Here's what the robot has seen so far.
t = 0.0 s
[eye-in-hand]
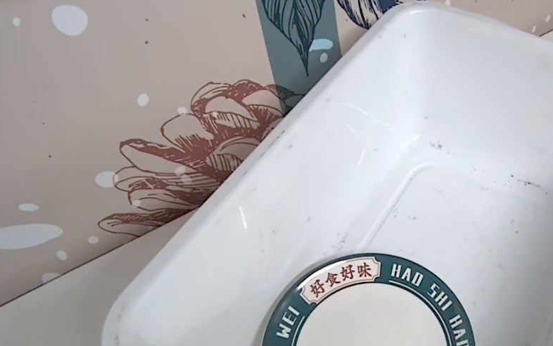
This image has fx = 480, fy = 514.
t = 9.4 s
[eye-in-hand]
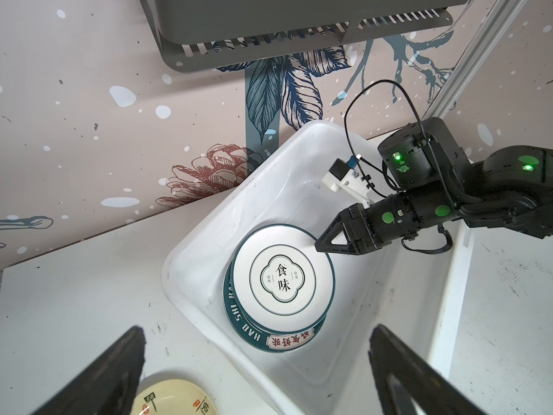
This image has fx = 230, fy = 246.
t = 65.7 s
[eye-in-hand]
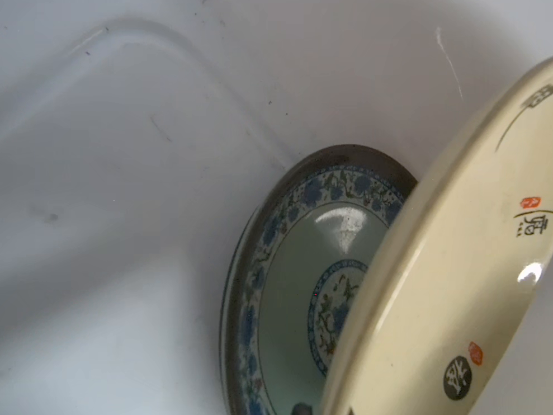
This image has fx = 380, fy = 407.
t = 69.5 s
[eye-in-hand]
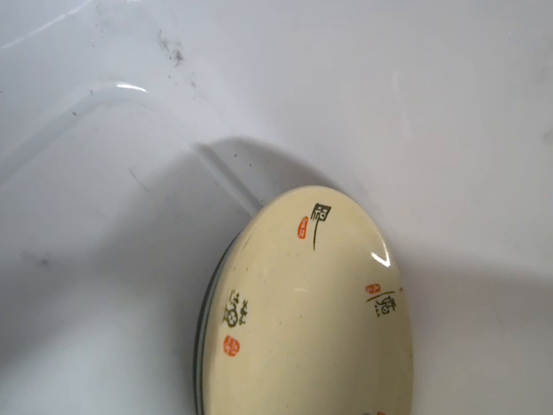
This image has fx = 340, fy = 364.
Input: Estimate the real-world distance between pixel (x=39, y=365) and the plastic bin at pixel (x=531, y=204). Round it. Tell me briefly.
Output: Close to 0.21 m.
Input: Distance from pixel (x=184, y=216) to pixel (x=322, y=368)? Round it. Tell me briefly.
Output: They're about 0.10 m apart.
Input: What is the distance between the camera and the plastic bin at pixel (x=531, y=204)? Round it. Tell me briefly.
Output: Depth: 0.16 m.
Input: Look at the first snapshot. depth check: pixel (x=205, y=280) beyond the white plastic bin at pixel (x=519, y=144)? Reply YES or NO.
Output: NO
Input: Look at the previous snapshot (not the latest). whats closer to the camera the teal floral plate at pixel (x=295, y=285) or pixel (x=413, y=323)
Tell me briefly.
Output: It looks like pixel (x=413, y=323) is nearer.
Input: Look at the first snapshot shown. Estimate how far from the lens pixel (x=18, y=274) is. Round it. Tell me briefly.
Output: 0.53 m.
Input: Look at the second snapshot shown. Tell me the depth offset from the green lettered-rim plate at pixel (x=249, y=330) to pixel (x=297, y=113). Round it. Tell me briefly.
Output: By about 0.17 m.
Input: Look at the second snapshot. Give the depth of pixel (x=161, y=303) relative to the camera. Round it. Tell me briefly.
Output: Its depth is about 0.39 m.
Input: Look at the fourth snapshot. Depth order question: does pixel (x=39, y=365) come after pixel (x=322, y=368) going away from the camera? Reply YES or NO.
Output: NO
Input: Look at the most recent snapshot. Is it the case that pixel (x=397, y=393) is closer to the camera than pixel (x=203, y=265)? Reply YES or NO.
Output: NO
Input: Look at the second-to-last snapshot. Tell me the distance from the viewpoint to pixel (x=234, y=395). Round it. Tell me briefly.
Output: Looks like 0.12 m.
